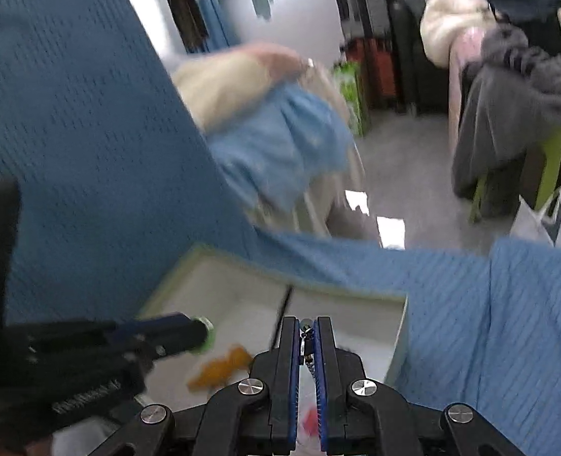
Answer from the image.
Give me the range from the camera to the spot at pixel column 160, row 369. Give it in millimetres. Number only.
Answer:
317
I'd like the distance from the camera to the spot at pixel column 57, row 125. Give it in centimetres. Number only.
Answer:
24.0
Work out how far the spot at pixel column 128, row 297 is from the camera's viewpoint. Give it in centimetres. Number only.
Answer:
31.5
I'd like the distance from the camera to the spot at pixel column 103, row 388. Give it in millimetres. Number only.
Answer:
99
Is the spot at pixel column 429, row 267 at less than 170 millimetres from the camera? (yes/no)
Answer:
No
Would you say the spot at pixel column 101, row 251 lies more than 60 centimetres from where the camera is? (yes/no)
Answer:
No
